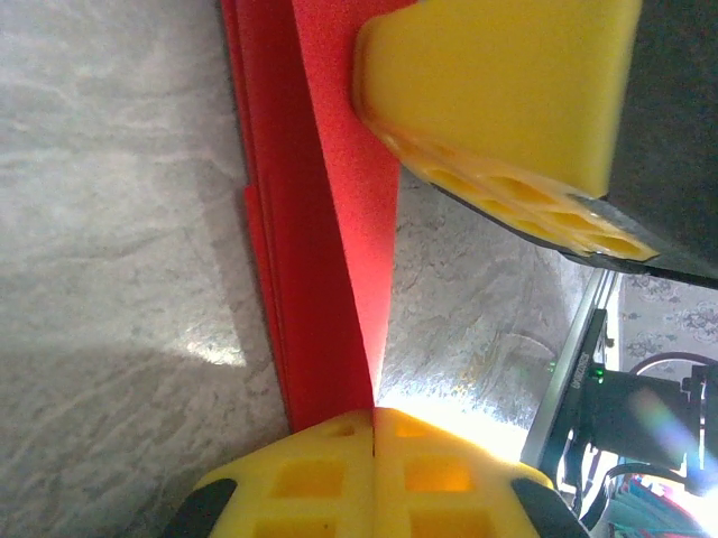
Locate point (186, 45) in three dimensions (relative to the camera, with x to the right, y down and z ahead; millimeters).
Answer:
(-26, -33, 63)

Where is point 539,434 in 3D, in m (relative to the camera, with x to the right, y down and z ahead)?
(0.104, 0.098, 0.260)

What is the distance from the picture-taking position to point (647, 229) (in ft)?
0.212

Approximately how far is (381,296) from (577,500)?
0.273 m

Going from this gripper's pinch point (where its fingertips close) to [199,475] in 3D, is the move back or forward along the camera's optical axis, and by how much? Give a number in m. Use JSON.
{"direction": "back", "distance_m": 0.023}

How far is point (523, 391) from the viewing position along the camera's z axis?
225mm

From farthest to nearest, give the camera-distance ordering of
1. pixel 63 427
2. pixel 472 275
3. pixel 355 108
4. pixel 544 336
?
pixel 544 336, pixel 472 275, pixel 355 108, pixel 63 427

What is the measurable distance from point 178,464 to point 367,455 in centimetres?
2.9

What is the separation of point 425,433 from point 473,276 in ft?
0.295

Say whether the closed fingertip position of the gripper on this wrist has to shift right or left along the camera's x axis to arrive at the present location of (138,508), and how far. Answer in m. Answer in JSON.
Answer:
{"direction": "left", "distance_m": 0.034}

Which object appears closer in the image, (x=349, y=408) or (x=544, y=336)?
(x=349, y=408)

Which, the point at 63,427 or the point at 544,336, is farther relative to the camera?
the point at 544,336

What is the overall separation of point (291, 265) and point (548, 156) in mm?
46

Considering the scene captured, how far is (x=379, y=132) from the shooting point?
0.076 meters

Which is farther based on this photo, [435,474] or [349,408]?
[349,408]

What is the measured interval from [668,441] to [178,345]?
33.9cm

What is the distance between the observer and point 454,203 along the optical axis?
0.141 meters

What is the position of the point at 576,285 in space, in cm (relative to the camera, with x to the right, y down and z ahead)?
(15.5, 1.1, 32.2)

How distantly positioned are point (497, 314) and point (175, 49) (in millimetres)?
155

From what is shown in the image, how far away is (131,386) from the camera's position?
0.197 ft

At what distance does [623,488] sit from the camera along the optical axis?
625mm

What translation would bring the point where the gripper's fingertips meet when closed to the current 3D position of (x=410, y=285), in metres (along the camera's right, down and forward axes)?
(0.011, -0.031, 0.028)

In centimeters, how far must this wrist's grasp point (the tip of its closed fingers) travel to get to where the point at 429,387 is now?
4.6

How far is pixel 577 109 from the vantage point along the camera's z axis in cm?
5.8

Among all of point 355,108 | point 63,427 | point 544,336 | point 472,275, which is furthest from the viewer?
point 544,336

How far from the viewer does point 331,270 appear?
3.33 inches

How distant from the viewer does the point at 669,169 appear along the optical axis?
62 mm
